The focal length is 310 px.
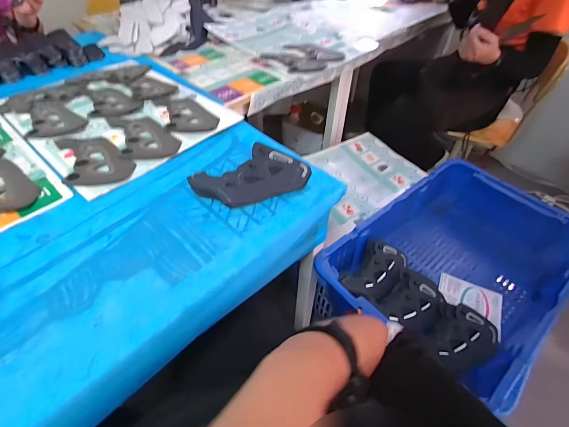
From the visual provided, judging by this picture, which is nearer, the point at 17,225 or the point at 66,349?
the point at 66,349

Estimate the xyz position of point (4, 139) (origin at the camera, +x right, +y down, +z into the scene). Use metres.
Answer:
(-0.620, -0.165, 0.695)

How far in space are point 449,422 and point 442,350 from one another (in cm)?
45.2

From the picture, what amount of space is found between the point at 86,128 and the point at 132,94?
0.18m

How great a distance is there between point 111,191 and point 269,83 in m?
0.56

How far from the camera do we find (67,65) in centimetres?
97.4

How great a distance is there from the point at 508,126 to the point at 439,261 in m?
0.85

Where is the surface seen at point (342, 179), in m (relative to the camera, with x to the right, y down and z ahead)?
(0.226, -0.133, 1.226)

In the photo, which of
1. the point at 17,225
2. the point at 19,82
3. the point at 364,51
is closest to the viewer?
the point at 17,225

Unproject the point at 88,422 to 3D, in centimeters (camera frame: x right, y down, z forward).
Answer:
(-24.0, 25.5, 38.3)

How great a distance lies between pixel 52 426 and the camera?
352 mm

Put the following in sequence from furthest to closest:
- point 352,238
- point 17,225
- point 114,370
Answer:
point 352,238 → point 17,225 → point 114,370

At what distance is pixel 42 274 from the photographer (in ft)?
1.53

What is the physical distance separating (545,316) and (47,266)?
118.4cm

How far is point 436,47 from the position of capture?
178.5cm

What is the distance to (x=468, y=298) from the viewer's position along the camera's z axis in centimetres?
89.8

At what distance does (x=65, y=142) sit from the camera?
68.9cm

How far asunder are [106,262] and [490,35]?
119.2 cm

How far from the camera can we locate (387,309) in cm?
76.4

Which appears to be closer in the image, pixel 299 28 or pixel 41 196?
pixel 41 196

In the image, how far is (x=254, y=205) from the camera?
573mm

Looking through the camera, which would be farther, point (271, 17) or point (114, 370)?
point (271, 17)

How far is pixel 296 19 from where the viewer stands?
1.33 m
